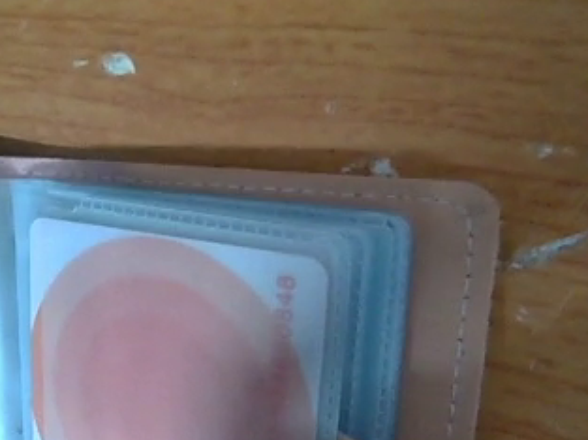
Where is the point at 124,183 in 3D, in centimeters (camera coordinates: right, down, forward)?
(-2.9, -0.6, 12.3)

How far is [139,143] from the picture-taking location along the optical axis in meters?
0.12

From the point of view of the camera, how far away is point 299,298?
98mm

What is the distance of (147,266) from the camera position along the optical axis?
0.354ft

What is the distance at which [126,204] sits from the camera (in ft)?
0.37

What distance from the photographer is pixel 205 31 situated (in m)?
0.12

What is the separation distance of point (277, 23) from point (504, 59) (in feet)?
0.11

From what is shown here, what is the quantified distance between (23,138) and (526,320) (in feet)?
0.30

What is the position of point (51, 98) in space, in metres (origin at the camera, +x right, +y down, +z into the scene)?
(-0.043, -0.021, 0.128)

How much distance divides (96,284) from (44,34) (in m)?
0.05

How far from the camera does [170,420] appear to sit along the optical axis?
10.9 centimetres

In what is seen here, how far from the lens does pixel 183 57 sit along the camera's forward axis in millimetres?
118

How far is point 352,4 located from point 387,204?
1.11 inches

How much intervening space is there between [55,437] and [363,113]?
7.3cm

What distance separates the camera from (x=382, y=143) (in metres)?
0.11

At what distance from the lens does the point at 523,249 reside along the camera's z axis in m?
0.10

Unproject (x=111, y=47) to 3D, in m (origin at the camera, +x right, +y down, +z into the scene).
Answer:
(-0.030, -0.028, 0.123)

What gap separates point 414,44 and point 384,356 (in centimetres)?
4.3
